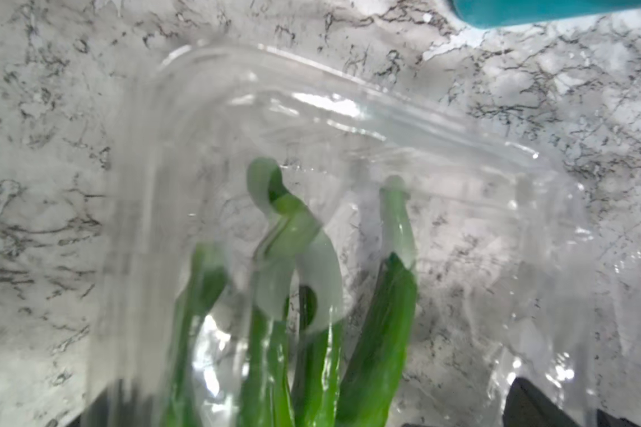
<question>Check the distance from my fingertips to the container @ (492, 299). Reply in plain English.</question>
<answer>About 14.3cm straight-line.</answer>
